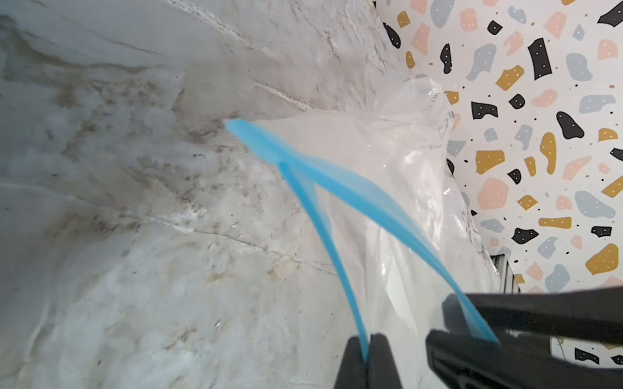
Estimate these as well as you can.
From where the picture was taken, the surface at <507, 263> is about 58.1 cm away.
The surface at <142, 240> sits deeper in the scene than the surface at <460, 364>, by 9.2 cm.
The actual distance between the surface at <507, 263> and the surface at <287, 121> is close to 53.3 cm.
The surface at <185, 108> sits 21.6 cm from the camera.
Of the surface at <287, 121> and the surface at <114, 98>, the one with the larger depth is the surface at <287, 121>.
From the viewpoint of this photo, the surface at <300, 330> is 23.3 cm away.
